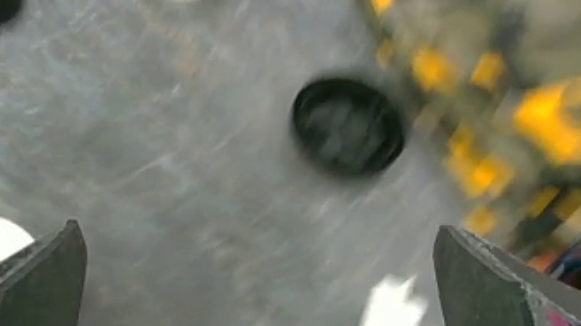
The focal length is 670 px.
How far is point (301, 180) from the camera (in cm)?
50.8
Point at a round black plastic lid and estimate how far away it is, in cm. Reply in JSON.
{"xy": [347, 123], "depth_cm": 53.0}
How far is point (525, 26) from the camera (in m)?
0.57
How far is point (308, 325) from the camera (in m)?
0.46
